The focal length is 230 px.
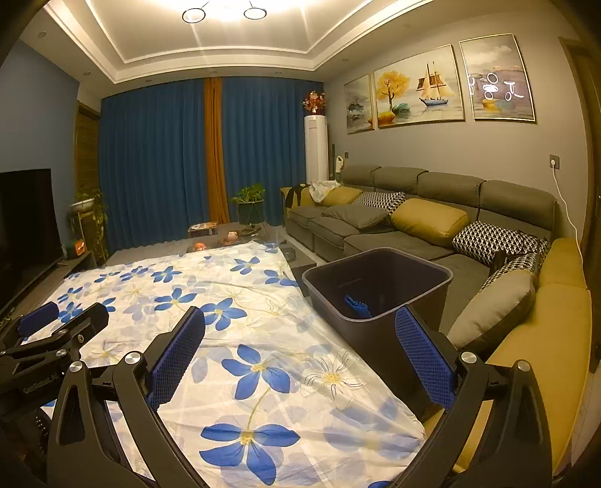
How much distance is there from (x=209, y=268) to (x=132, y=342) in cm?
32.8

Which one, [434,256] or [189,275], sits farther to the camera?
[434,256]

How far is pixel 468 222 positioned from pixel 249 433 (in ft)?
5.758

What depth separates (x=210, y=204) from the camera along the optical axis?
3243 mm

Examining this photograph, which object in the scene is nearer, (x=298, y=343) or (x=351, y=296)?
(x=298, y=343)

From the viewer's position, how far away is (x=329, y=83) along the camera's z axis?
313.8cm

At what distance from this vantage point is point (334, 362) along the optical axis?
0.970ft

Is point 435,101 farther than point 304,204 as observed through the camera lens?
No

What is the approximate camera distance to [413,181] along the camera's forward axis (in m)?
1.930

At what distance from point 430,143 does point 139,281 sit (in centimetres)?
240.8

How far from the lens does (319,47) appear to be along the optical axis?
2309mm

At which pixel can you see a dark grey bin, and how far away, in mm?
[379, 289], 547 mm

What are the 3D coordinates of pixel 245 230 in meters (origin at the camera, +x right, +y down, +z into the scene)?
(-0.279, -0.077, 1.181)

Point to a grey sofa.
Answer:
[391, 244]

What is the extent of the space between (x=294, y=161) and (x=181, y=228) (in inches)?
80.48

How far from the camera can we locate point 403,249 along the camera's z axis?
1426 mm

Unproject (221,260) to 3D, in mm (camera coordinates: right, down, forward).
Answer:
(-235, 45, 677)

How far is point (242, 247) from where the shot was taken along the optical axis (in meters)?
0.773

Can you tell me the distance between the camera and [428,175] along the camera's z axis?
181.0 centimetres

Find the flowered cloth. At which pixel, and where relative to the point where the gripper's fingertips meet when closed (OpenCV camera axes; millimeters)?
[240, 307], offset (-118, 88, 314)
